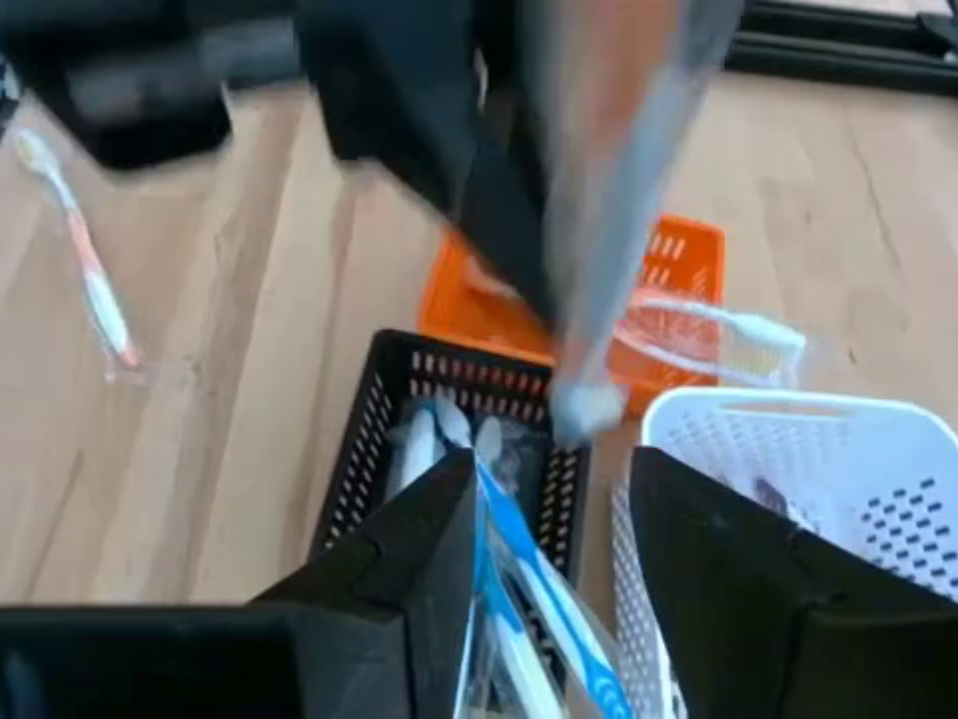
Input: Of the toothbrush at pixel (38, 158) and the white basket at pixel (865, 460), which one is closer to the gripper's fingertips?
Output: white basket
Input: Taking the orange bin at pixel (478, 318) as the starting point, is the white basket at pixel (865, 460) up or down in the frame?
Output: down
Input: Find the orange bin at pixel (478, 318) in the image. Is the toothbrush at pixel (38, 158) to the right or left of it?
Output: left
Input: Would the gripper fingertips overshoot the orange bin at pixel (478, 318) given a forward move of 10 cm? (Y/N)
Output: N
